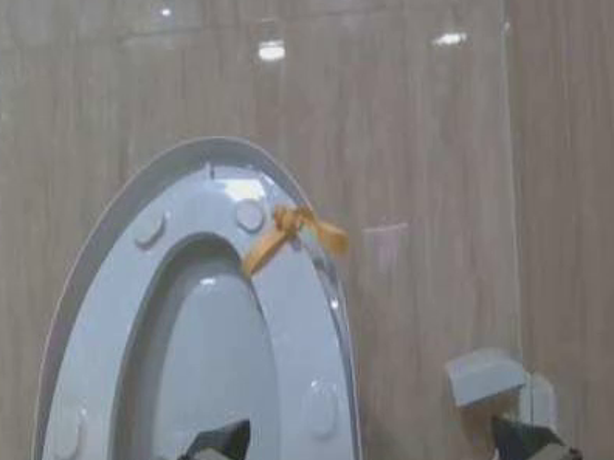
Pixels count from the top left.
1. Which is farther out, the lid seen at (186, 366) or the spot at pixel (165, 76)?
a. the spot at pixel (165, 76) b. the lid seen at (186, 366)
a
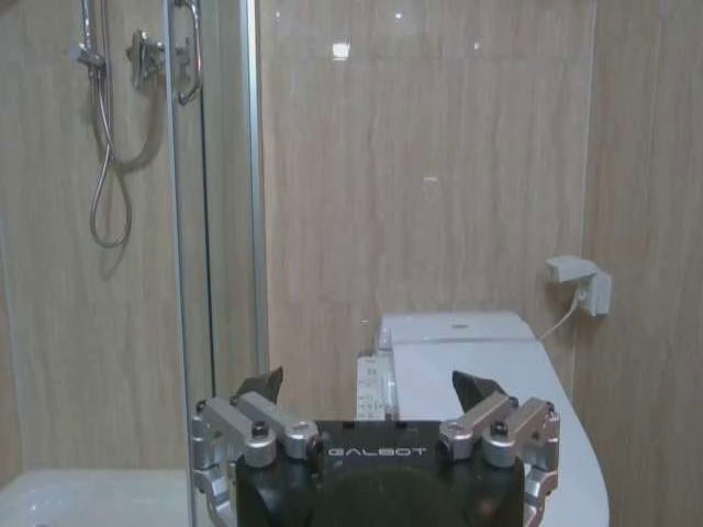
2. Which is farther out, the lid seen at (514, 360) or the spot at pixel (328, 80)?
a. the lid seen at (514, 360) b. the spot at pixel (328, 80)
b
